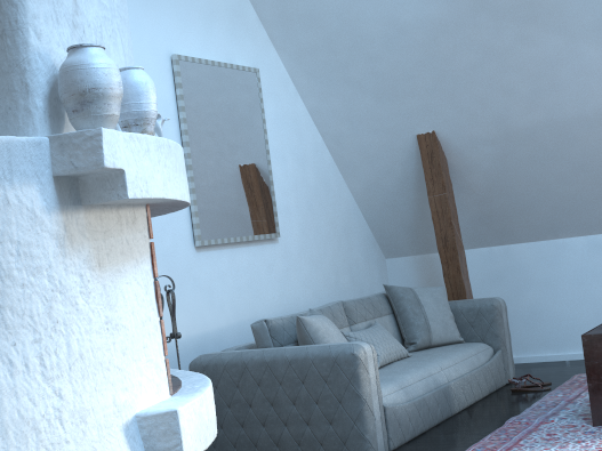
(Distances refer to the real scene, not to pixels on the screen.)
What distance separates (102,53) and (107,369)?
1031mm

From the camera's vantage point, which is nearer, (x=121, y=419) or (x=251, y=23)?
(x=121, y=419)

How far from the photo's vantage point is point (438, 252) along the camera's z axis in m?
8.33

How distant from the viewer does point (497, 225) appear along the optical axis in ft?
26.0

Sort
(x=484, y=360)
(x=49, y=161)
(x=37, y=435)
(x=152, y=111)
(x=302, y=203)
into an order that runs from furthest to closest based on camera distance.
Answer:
(x=302, y=203)
(x=484, y=360)
(x=152, y=111)
(x=49, y=161)
(x=37, y=435)

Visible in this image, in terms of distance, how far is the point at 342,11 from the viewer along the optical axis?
6.98 m

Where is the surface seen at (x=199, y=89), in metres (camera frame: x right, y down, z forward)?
(-0.64, -0.86, 6.43)

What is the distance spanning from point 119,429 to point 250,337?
3.31 m

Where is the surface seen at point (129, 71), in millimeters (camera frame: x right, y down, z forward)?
(-590, -532, 3531)

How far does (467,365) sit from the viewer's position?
21.4ft

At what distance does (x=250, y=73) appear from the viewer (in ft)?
22.9

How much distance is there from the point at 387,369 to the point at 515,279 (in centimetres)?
229

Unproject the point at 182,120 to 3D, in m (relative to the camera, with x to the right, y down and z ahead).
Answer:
(-0.72, -0.64, 6.23)

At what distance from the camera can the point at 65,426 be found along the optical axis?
311 centimetres

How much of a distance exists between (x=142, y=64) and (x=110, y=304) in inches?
113

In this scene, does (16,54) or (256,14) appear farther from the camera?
(256,14)

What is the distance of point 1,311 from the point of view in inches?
119

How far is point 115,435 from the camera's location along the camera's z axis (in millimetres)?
3325

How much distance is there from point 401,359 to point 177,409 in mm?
3241

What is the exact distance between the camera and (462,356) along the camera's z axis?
6.55 meters

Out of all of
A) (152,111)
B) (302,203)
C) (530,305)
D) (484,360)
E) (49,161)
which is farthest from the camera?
(530,305)

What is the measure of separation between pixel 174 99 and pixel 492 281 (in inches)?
126

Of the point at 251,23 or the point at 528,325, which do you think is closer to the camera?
the point at 251,23
